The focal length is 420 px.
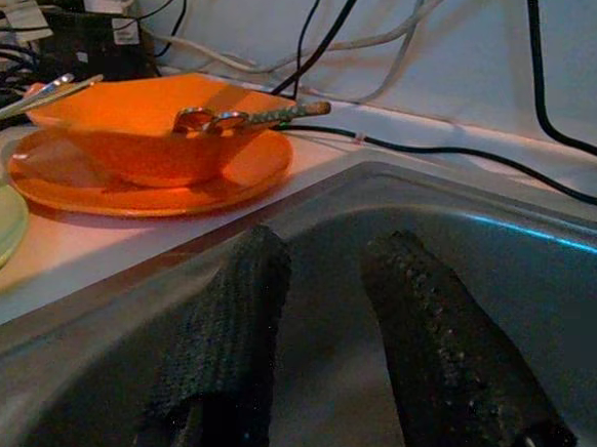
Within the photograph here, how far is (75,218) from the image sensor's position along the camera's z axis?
269 mm

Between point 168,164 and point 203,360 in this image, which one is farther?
point 168,164

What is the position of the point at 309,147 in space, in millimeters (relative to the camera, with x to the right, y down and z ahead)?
(10, -80, 424)

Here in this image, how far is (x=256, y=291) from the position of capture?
2.95 inches

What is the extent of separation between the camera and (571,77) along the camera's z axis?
31.5 cm

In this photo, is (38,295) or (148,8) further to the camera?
(148,8)

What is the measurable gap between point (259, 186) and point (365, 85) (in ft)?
0.64

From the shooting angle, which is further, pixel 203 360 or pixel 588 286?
pixel 588 286

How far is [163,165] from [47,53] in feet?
1.50

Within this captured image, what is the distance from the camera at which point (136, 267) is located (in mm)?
225

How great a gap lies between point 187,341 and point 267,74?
48.3cm

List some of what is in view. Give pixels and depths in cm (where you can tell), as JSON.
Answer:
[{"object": "orange bowl", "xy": [137, 129]}, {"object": "orange plate", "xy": [158, 186], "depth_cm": 30.5}]

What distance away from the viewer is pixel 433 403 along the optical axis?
0.06 m

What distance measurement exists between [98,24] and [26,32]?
0.332ft

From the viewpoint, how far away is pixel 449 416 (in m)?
0.06

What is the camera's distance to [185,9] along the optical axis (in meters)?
0.57

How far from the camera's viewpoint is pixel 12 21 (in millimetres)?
555

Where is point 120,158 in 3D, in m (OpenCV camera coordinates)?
(-0.119, -0.043, 0.270)
